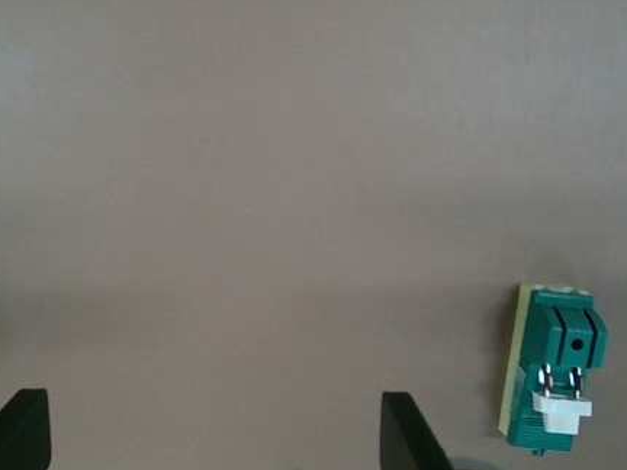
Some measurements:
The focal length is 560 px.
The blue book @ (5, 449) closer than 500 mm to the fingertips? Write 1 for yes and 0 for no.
The camera can't see the blue book from here.
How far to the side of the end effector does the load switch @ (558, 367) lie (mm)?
It comes to 230 mm to the right.
